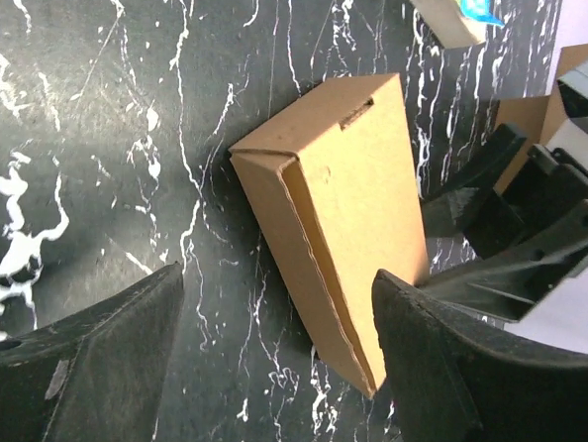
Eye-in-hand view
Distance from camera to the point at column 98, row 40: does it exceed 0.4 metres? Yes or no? No.
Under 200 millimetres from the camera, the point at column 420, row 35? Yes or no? No.
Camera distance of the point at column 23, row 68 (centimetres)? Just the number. 13.3
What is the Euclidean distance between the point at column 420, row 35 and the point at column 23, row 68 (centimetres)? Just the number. 29.4
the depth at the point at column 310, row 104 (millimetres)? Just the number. 217
